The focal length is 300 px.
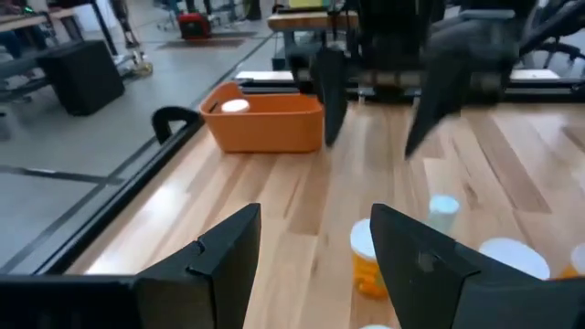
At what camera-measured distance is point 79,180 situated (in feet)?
6.470

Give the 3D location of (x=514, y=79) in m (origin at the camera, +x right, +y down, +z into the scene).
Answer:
(0.444, -0.176, 0.592)

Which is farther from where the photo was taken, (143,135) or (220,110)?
(143,135)

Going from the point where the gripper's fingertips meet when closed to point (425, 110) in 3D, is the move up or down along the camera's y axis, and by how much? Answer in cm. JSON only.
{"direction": "up", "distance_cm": 6.1}

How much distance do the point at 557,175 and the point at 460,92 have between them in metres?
0.269

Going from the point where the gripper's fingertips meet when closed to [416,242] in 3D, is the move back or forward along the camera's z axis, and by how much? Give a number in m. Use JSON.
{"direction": "back", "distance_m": 0.035}

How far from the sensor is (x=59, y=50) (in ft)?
8.711

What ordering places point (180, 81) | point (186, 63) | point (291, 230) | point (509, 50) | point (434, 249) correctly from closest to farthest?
point (434, 249), point (509, 50), point (291, 230), point (180, 81), point (186, 63)

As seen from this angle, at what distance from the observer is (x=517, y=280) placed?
5.7 centimetres

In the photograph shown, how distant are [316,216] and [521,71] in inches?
23.51

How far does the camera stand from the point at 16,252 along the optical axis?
150.6cm

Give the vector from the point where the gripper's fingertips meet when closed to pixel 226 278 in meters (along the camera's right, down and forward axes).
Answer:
(-0.026, 0.006, -0.042)

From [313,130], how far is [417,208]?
0.610 ft

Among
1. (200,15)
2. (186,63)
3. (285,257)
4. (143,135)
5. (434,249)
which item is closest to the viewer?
(434,249)

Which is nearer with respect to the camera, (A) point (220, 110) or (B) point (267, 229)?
(B) point (267, 229)

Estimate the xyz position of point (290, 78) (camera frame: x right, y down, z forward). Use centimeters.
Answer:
(-1.1, -22.0, 73.2)

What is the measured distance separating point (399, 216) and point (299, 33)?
1.796 metres

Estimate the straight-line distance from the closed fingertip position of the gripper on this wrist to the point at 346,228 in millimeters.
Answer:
249

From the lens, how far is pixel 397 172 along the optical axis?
423mm

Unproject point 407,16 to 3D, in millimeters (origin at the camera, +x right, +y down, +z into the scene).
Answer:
(94, -126, 246)

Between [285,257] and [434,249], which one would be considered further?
[285,257]

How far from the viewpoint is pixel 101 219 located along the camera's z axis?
38.4 centimetres

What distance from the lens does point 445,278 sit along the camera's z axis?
0.208ft

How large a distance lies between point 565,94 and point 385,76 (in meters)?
0.487

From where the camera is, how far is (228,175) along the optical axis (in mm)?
453

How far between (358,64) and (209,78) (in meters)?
3.329

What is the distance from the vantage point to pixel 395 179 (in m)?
0.411
